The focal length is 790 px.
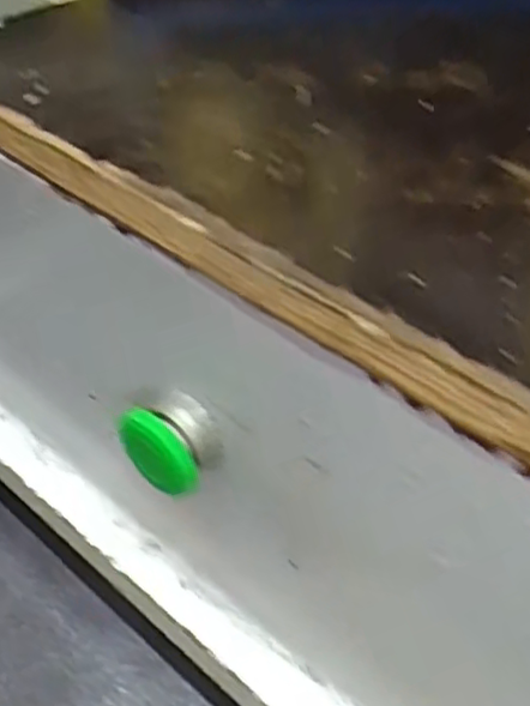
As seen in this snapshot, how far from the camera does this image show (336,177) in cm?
27.1

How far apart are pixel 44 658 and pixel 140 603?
0.109 metres

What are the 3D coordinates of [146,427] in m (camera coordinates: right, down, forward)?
(-0.044, 0.028, 0.292)

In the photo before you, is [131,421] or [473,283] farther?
[131,421]

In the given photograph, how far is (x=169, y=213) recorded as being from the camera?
0.247m

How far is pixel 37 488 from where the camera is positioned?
435 millimetres

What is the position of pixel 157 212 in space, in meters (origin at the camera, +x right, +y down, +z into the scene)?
(-0.034, -0.044, 0.250)

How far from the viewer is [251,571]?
1.245 ft

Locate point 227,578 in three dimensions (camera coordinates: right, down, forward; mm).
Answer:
(-19, 113, 385)

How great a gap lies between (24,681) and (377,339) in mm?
354

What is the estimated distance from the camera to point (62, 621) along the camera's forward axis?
0.481m

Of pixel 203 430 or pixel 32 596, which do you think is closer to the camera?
pixel 203 430

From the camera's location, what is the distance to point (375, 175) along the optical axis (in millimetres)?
271

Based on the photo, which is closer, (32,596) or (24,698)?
(24,698)

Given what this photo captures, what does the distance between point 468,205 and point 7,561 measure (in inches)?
15.59

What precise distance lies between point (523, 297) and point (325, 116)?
0.115 metres

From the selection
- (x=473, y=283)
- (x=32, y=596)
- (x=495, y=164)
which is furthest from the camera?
(x=32, y=596)

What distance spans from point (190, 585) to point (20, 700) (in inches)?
5.63

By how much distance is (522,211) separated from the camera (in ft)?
0.829

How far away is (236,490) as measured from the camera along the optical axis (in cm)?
39.8

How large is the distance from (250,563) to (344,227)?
19.3cm

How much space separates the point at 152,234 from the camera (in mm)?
258

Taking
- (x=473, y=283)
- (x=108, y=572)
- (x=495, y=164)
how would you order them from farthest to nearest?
(x=108, y=572) → (x=495, y=164) → (x=473, y=283)
